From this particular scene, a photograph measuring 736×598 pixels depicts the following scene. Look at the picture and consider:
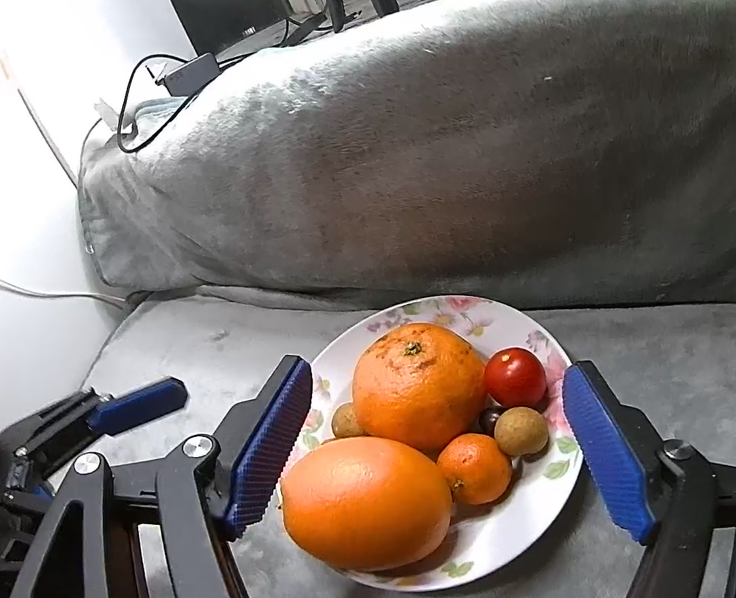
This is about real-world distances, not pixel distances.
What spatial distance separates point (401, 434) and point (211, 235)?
24.3 cm

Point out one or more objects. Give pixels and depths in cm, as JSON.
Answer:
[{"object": "small mandarin", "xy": [474, 468], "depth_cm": 17.7}, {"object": "red cherry tomato", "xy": [514, 375], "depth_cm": 18.9}, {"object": "large grey cushion", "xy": [533, 135], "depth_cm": 17.0}, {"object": "floral white plate", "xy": [538, 504], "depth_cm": 16.1}]

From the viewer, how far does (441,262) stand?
0.259 meters

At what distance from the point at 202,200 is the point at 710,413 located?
0.370m

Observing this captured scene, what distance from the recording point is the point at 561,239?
0.695 feet

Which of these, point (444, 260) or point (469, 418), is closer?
point (469, 418)

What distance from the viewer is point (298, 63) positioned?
0.682 feet

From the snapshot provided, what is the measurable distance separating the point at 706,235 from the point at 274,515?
31.1cm

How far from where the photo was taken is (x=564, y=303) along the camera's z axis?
0.808ft

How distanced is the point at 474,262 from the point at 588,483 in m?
0.149

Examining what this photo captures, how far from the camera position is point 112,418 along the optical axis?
0.182 m

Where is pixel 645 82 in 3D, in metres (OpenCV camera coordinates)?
(0.115, -0.091, 0.128)

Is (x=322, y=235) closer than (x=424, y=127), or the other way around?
(x=424, y=127)

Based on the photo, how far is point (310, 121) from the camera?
0.211 metres

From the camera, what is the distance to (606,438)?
7.8 cm

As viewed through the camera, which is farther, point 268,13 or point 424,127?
point 268,13

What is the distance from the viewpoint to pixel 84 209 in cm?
45.2

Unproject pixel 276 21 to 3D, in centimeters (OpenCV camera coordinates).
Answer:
(-25.2, -66.2, 83.1)
